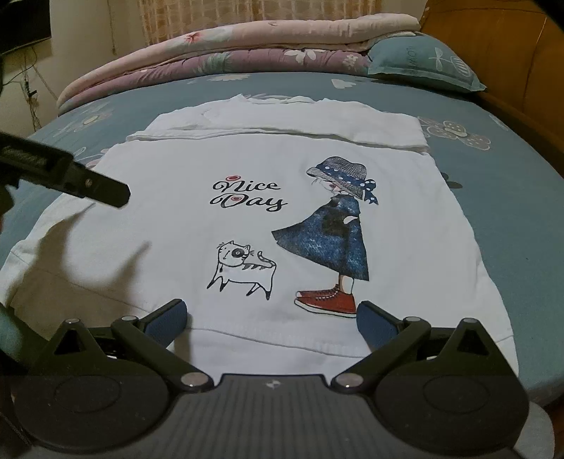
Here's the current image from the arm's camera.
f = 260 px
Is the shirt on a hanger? No, it's lying spread out on the bed.
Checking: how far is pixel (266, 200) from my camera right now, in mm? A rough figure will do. 211 millimeters
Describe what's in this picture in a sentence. A white T-shirt printed with a girl in a hat, a cat and the words "Nice Day" lies on a bed in front of black gripper fingers, with folded bedding and a teal pillow behind it.
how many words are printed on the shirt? Two words
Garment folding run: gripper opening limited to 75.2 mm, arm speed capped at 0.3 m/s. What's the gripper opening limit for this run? 75.2 mm
